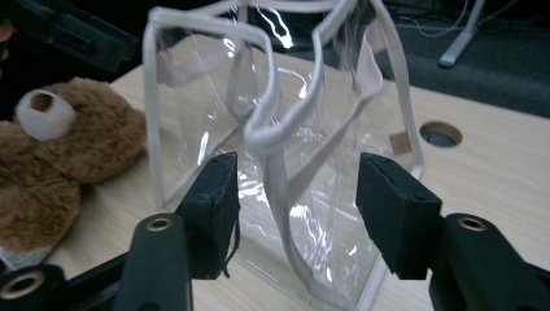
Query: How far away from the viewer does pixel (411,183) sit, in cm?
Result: 7.8cm
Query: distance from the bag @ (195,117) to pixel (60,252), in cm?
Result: 23.7cm
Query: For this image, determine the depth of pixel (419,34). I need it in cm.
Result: 178.7cm
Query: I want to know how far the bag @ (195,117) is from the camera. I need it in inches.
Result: 17.1in
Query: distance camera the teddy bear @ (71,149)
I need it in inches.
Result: 12.0in
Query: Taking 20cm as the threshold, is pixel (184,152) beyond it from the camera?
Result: Yes
